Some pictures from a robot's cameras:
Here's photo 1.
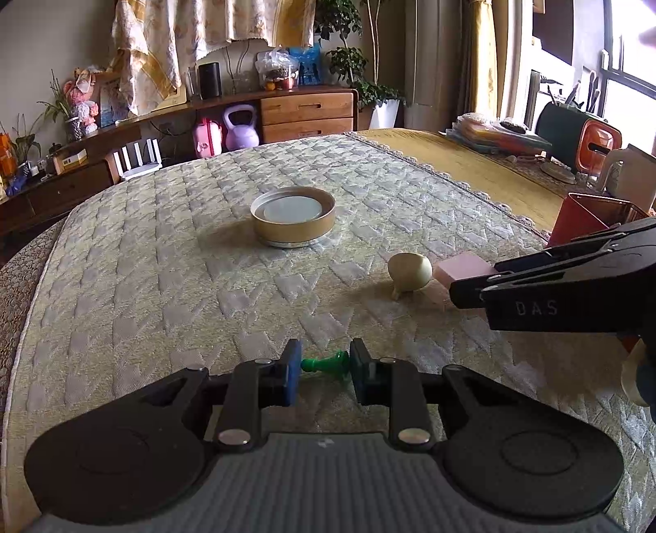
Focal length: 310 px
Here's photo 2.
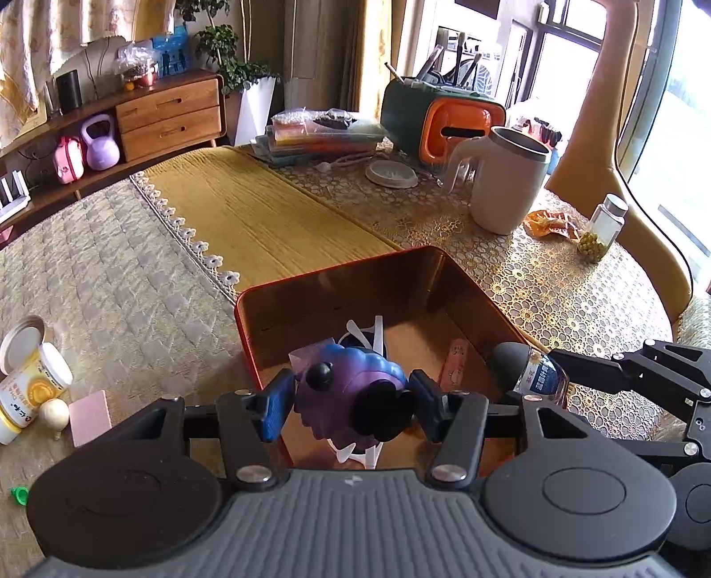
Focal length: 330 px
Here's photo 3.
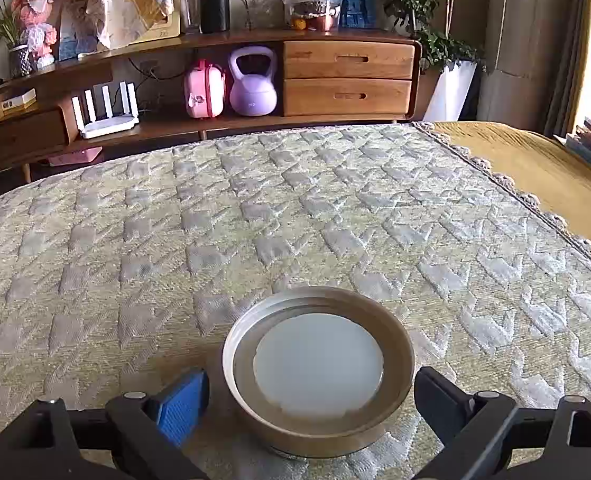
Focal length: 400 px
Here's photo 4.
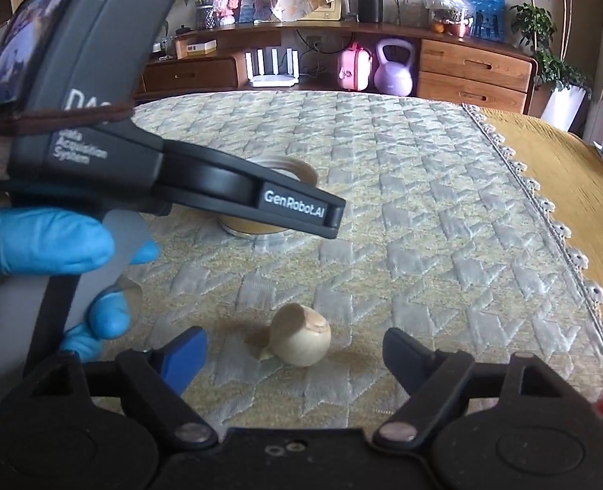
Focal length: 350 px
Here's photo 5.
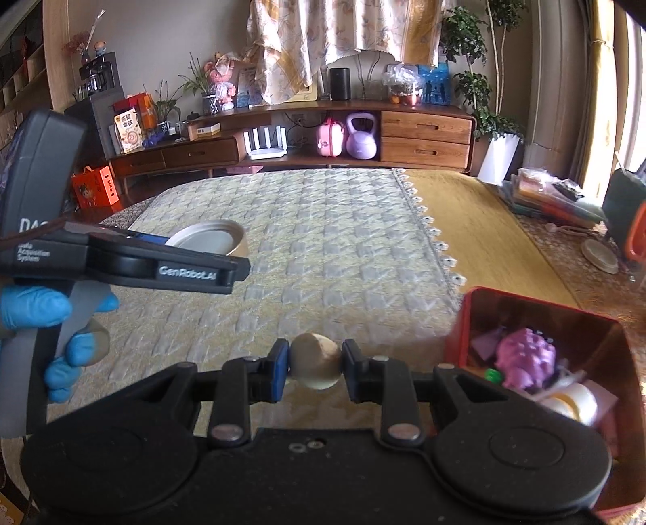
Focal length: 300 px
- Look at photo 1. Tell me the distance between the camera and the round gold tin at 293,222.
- roughly 9.9 inches
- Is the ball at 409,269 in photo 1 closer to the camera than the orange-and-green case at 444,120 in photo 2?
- yep
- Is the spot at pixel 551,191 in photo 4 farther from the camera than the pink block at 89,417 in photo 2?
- yep
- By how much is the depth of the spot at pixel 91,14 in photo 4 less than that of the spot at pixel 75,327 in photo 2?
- 7.3 inches
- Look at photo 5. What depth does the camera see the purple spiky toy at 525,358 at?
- roughly 7.0 inches
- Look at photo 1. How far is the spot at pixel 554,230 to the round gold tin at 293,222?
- roughly 9.9 inches
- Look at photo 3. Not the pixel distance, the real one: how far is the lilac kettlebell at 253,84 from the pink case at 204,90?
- roughly 6.8 inches
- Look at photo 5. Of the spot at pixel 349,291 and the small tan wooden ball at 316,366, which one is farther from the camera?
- the spot at pixel 349,291
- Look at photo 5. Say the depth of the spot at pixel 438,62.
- roughly 51.0 inches
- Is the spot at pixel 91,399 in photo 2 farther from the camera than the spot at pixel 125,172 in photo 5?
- nope
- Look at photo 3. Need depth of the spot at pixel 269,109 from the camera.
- roughly 54.9 inches
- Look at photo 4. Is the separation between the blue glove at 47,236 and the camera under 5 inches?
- yep
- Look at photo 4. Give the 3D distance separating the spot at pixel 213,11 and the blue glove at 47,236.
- roughly 72.3 inches
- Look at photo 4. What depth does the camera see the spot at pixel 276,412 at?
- roughly 5.5 inches
